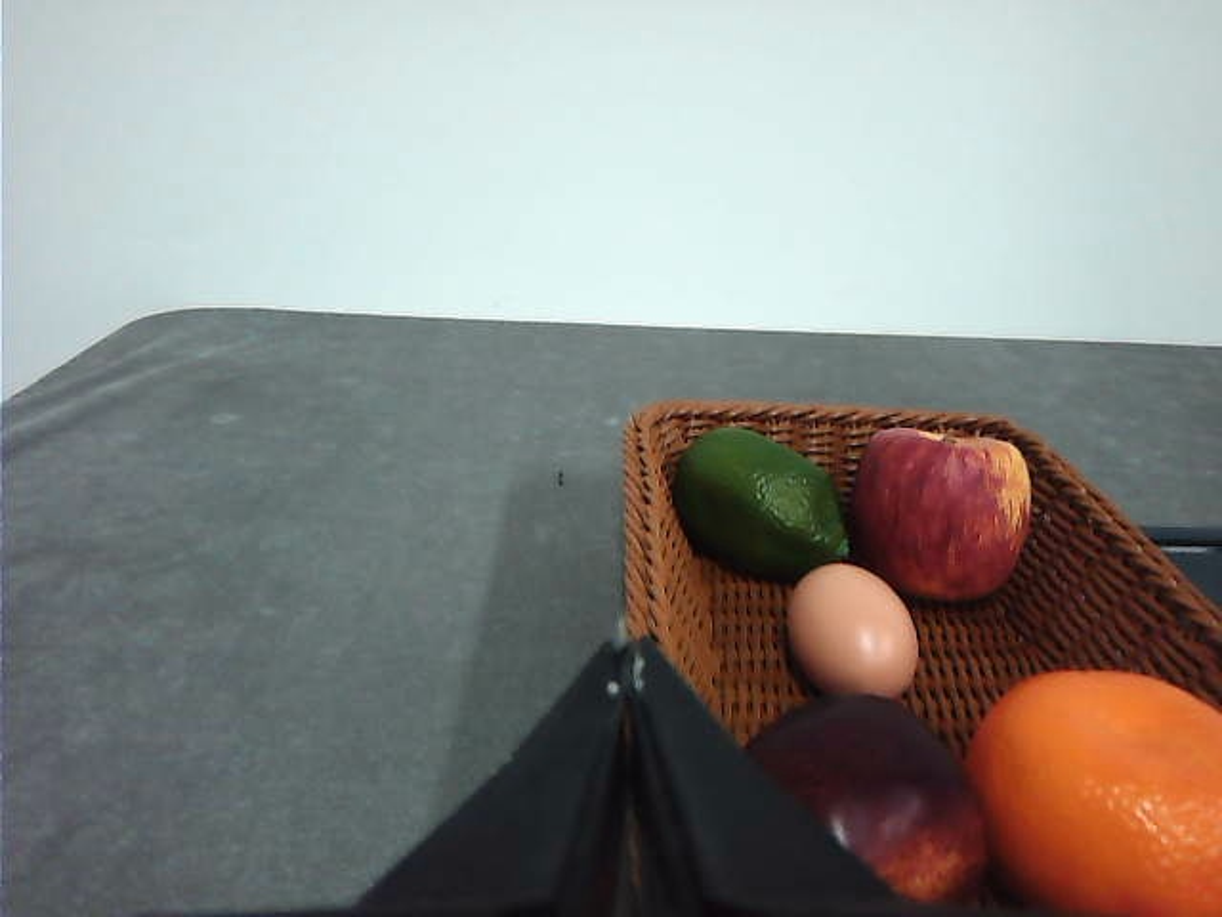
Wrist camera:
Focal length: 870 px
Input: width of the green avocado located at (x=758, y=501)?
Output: 5.7 centimeters
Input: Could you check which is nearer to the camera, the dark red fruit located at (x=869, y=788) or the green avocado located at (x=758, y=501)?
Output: The dark red fruit
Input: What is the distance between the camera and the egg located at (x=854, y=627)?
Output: 29.8 centimeters
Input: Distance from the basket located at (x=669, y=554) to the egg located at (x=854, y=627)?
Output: 7.2 centimeters
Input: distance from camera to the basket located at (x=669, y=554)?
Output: 32.7 centimeters
